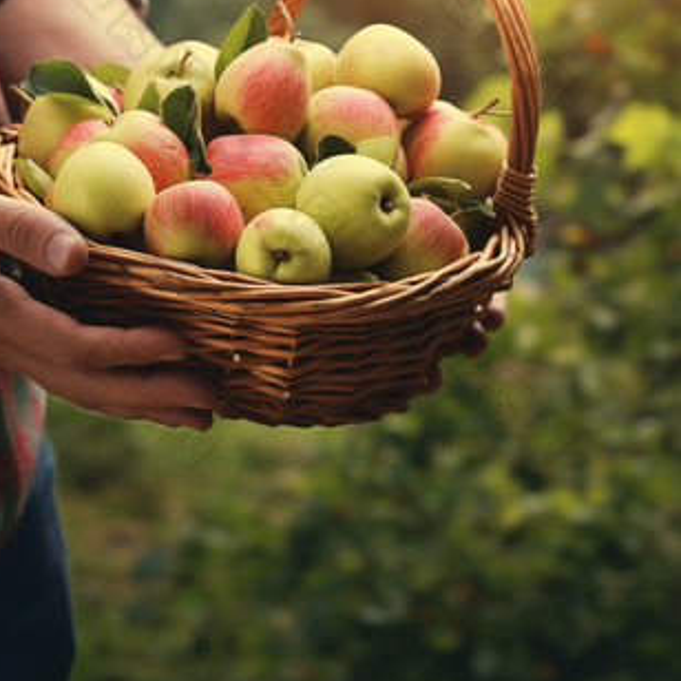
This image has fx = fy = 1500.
| required jaw opening for the apple at pixel column 357, row 208 | 0.069 meters |
| the red apple at pixel column 456, row 149 distance from lens | 1.004 meters |
| the pile of fruit in basket estimated length | 0.306 meters |
